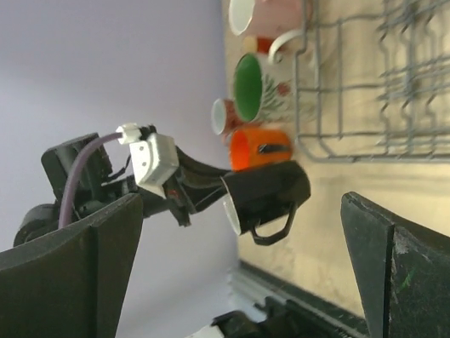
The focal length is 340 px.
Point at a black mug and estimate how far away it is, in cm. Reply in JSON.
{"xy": [265, 193], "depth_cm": 42.2}
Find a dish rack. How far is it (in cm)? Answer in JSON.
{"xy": [435, 102], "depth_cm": 34.7}
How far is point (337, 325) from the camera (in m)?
0.52
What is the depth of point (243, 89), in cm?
55.1
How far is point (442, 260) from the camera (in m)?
0.07
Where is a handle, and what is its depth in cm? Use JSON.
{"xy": [258, 241], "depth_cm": 40.1}
